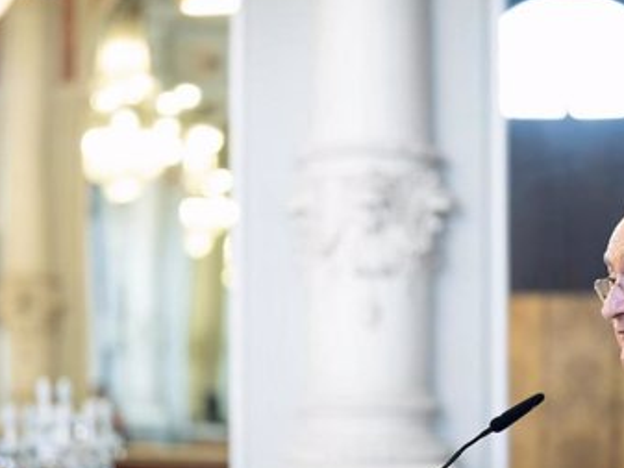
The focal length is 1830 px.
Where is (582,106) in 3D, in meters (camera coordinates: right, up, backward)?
(0.79, 0.37, -5.33)

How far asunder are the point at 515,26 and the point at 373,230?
791mm

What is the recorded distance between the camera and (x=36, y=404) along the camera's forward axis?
5.20 metres

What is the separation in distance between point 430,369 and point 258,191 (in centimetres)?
69

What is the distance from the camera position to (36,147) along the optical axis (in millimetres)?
5285

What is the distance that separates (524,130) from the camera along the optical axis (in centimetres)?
523

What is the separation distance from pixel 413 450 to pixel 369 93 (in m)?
0.97

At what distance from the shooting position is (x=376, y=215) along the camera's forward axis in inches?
194

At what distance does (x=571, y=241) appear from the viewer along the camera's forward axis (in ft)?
16.9

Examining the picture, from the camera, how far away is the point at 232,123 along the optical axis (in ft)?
17.0

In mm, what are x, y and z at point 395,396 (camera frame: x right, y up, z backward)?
(225, -440, -4920)

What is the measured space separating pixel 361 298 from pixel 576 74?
99 centimetres

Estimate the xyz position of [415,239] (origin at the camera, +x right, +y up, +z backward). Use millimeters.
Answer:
(282, -15, -4968)

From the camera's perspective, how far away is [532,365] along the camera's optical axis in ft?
16.8

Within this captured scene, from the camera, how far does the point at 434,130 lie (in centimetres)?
511

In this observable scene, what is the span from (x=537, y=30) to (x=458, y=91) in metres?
0.33

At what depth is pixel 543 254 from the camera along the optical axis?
5151 mm

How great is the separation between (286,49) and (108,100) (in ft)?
1.78
